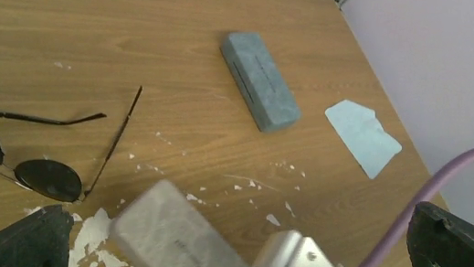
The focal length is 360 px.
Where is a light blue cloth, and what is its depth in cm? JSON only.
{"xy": [372, 146], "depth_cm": 64.9}
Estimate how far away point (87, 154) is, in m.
0.381
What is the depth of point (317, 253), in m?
0.260
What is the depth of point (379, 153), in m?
0.651
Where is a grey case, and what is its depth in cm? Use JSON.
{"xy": [171, 244], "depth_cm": 30.9}
